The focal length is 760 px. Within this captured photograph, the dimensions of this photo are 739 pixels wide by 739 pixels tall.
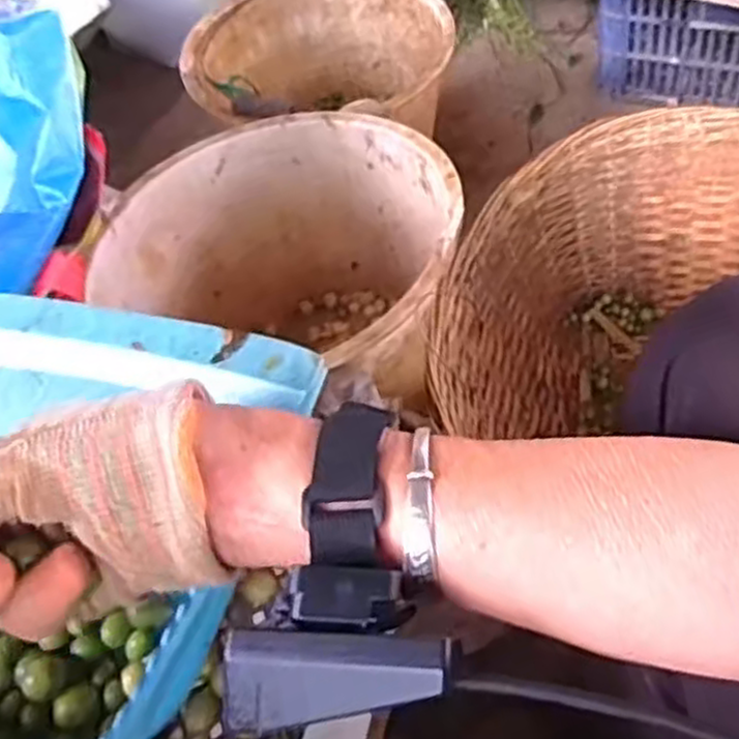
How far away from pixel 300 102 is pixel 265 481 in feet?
2.830

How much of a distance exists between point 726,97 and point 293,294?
24.75 inches

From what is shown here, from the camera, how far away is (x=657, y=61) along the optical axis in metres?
0.924

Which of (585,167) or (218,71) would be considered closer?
(585,167)

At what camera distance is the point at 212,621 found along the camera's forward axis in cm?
33.2

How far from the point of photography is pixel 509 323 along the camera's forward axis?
27.86 inches

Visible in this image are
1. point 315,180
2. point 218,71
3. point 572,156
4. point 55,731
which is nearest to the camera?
point 55,731

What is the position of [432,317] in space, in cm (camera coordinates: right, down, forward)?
(5.3, -4.5, 60.7)

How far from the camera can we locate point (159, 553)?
0.959 feet

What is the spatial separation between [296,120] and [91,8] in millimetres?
381

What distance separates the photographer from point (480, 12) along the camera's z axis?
3.700 feet

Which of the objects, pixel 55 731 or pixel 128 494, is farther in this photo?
pixel 55 731

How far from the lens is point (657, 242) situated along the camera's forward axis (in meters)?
0.768

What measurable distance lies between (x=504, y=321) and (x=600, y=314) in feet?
0.499

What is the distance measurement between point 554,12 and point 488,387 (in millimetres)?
776

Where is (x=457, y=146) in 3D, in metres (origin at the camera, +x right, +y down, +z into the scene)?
(0.122, -0.308, 1.000)

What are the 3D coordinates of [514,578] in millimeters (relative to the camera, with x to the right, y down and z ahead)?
(49, 67, 254)

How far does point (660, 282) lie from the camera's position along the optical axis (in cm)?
78.3

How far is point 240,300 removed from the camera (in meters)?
0.848

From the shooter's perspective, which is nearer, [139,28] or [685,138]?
[685,138]

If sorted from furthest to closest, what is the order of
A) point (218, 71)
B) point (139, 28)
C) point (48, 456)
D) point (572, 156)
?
point (139, 28) > point (218, 71) > point (572, 156) > point (48, 456)

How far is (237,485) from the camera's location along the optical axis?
283 millimetres

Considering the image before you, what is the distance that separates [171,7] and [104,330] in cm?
86.4
